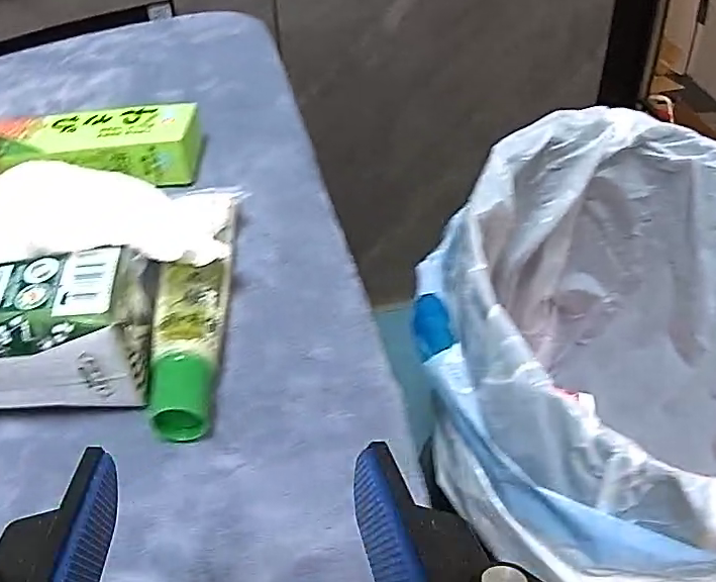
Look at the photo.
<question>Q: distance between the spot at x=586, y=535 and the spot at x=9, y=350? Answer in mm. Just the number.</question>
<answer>225</answer>
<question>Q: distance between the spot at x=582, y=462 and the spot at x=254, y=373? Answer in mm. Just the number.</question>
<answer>129</answer>
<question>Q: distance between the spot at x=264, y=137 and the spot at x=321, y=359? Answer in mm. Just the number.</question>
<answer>160</answer>
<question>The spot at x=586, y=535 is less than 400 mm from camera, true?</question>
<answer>yes</answer>
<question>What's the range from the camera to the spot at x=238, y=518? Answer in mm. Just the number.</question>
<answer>194</answer>
